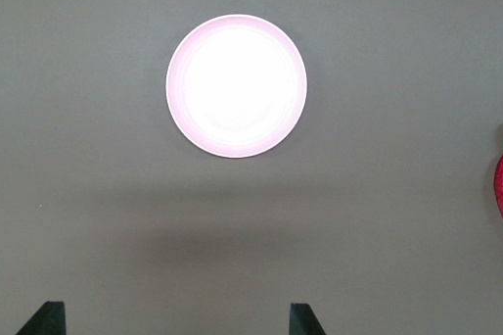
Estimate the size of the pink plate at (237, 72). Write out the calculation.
Physical size ≈ 19.8 cm
Edges: (236, 15), (236, 157)
Size in the image = 157 - 15 = 142 px
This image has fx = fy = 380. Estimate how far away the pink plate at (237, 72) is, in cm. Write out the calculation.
Depth = focal length · physical size / size in the image = 380 · 19.8 / 142 = 53.0 cm
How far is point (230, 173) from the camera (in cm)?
57.5
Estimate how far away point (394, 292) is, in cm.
59.2
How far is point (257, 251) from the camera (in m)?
0.590
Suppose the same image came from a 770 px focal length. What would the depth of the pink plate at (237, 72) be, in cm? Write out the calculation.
Depth = focal length · physical size / size in the image = 770 · 19.8 / 142 = 107.4 cm
